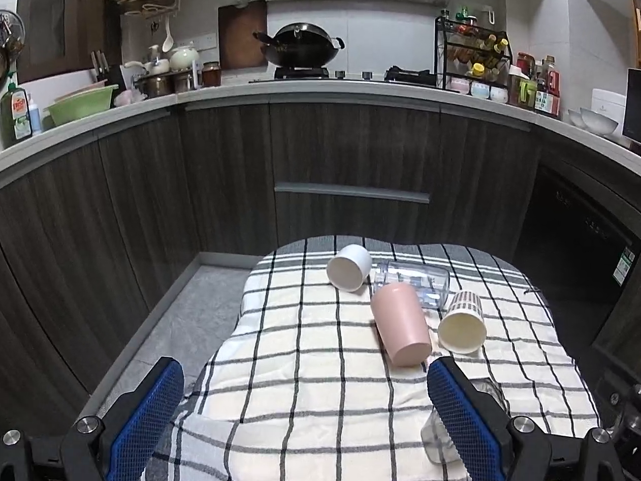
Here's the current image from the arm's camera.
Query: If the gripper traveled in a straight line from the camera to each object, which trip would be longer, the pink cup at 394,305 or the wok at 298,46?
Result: the wok
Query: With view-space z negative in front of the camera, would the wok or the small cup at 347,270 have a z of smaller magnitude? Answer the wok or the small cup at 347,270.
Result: the small cup
